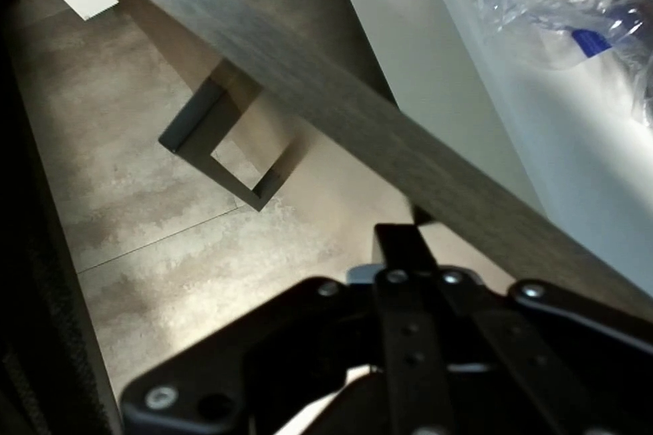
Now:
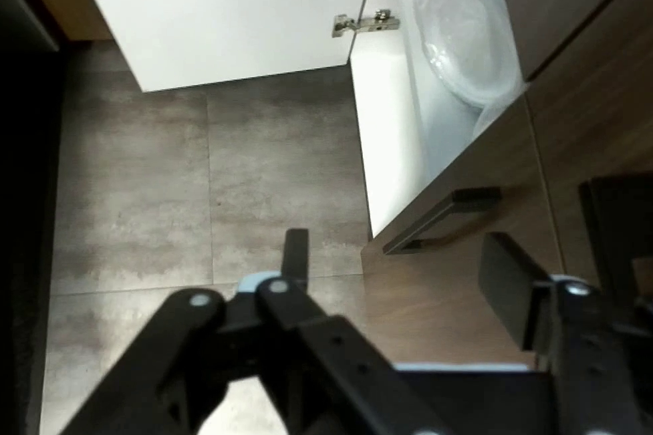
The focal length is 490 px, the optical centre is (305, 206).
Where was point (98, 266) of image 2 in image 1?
[114, 229]
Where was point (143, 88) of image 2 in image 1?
[83, 17]
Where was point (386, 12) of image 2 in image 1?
out of view
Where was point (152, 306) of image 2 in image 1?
[182, 252]
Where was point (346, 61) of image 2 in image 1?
out of view
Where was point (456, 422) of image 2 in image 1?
on the gripper
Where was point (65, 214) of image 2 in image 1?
[60, 187]
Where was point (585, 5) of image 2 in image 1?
out of view
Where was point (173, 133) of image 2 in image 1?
[139, 61]
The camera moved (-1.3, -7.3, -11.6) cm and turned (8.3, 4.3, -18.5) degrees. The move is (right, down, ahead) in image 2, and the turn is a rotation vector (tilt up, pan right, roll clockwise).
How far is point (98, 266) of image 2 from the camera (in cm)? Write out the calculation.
In image 1: (114, 229)
Lens distortion: small
With the camera's turn undone = (114, 229) rotated by (-8.3, -4.3, 18.5) degrees = (60, 231)
Shift in x = 60 - 98 = -38 px
Pixels from centre = 60 - 305 = -245 px
Depth = (focal length * move right - pixels from centre * move ahead) / shift = (490 * (-1.3) - (-245) * (-11.6)) / (-38) = (-637 - 2842) / (-38) = -3479 / (-38) = 91.6 cm
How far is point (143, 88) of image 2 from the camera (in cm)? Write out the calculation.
In image 1: (83, 17)
Lens distortion: small
With the camera's turn undone = (83, 17) rotated by (-8.3, -4.3, 18.5) degrees = (111, 25)
Shift in y = 25 - 88 = -63 px
Pixels from centre = 25 - 206 = -181 px
Depth = (focal length * move down - pixels from centre * move ahead) / shift = (490 * (-7.3) - (-181) * (-11.6)) / (-63) = (-3577 - 2099.6) / (-63) = -5676.6 / (-63) = 90.1 cm
